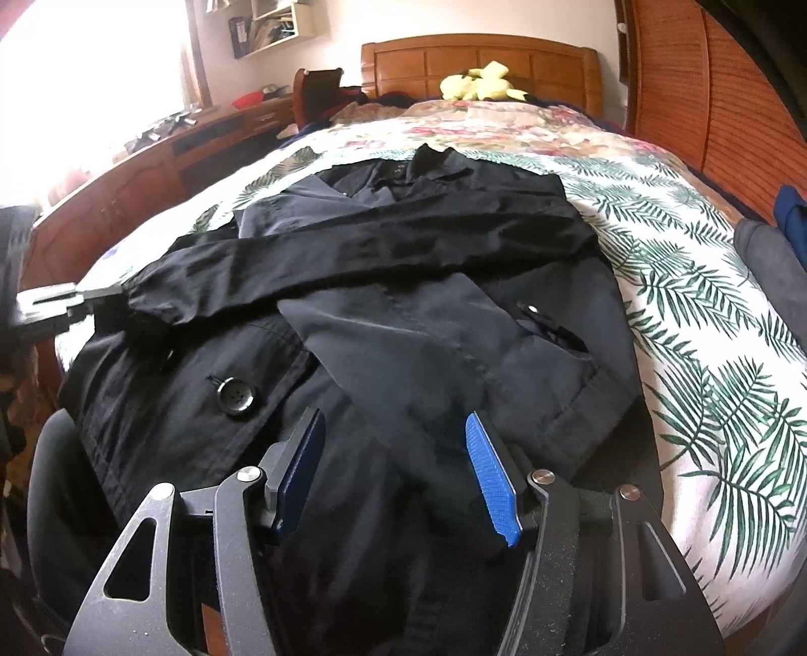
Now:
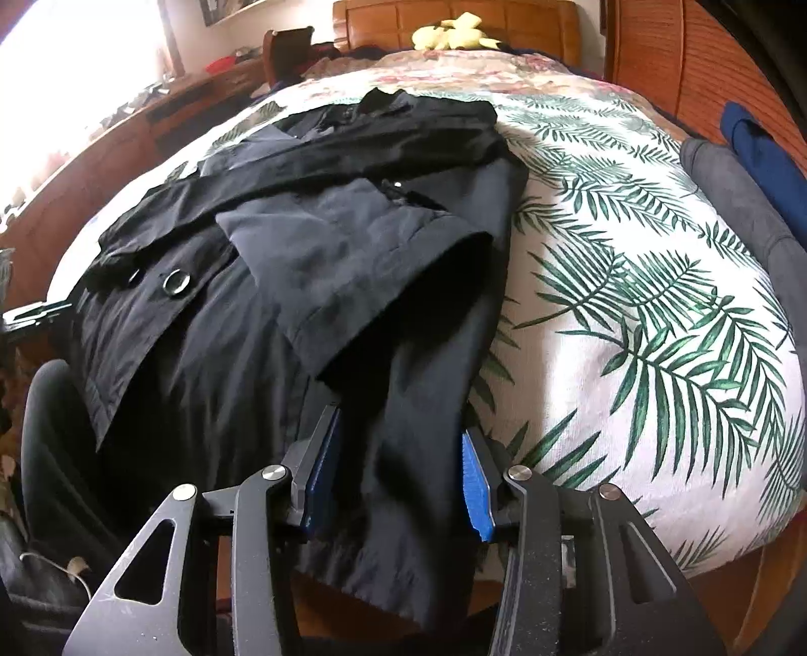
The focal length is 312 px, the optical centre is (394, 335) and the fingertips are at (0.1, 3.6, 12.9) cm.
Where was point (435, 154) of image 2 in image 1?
[534, 247]
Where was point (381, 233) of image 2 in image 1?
[528, 381]
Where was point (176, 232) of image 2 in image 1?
[225, 313]
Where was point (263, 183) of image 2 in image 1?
[343, 267]
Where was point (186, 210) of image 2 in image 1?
[236, 283]
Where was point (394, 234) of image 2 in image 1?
[549, 389]
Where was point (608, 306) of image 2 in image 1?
[709, 438]
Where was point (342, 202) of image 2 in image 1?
[454, 313]
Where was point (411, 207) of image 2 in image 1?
[551, 343]
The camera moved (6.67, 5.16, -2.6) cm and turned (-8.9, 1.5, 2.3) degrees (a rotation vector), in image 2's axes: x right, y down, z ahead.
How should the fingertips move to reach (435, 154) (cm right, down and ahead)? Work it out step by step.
Same point in image 1: (534, 247)
Lens distortion: too large to triangulate
Depth ≈ 24.5 cm
Right of the camera ≈ 3.7 cm
Down from the camera ≈ -16.2 cm
Offset = (right, down, depth) - fingertips = (3.7, -16.2, 24.5) - (0.1, 3.6, 12.9) = (3.6, -19.8, 11.6) cm
Between the fingers? no
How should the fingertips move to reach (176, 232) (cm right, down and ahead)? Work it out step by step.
Same point in image 1: (225, 313)
Lens distortion: too large to triangulate
Depth ≈ 21.7 cm
Right of the camera ≈ -19.6 cm
Down from the camera ≈ -9.2 cm
Offset = (right, down, depth) - fingertips = (-19.6, -9.2, 21.7) - (0.1, 3.6, 12.9) = (-19.7, -12.8, 8.8) cm
Between the fingers? no
